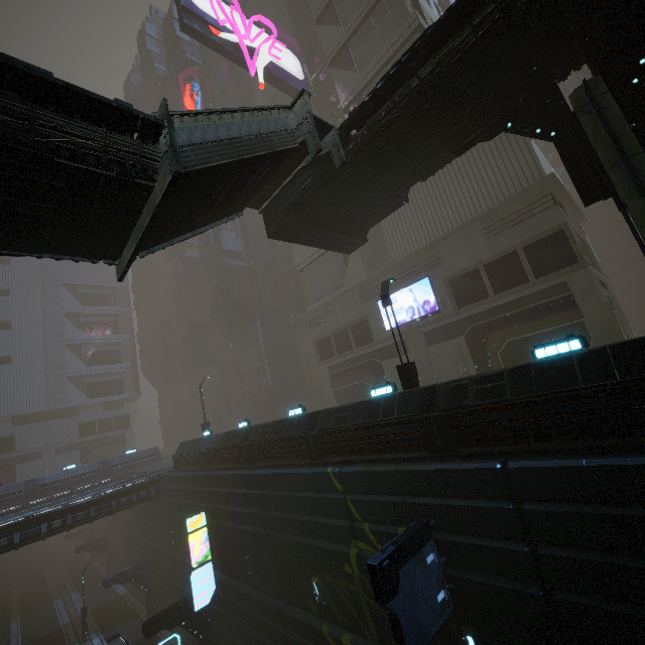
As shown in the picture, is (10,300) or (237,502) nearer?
(237,502)

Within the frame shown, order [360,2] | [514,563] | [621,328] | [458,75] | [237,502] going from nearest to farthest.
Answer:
[514,563] < [458,75] < [237,502] < [621,328] < [360,2]

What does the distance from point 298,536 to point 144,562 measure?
2382 centimetres

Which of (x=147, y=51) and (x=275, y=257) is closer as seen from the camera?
(x=275, y=257)

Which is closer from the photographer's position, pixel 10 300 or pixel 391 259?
pixel 391 259

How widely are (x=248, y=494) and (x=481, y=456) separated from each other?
12622 mm

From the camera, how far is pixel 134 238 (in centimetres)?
903

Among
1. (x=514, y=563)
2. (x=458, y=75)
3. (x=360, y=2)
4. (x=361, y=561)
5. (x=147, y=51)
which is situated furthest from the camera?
(x=147, y=51)

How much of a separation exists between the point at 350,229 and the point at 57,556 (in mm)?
76278

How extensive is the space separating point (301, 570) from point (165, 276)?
220 feet

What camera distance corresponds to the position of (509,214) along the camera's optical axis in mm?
23156

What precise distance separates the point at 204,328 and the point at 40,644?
36.3m

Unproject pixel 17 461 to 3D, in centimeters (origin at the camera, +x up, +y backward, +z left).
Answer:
(-2142, -4984, 4712)

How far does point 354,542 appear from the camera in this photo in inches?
460

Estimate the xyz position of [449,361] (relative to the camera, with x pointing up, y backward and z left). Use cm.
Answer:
(-294, -2447, -967)

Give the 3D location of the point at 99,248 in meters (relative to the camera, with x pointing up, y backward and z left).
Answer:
(2.14, -9.31, 6.45)

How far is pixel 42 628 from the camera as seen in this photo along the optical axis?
104 ft

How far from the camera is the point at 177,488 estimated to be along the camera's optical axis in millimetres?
24125

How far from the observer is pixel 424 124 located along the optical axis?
38.9ft

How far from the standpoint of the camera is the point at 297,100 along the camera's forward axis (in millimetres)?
11883

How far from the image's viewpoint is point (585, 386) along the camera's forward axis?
24.1ft

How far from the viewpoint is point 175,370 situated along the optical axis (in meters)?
57.1

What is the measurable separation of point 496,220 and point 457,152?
524 inches
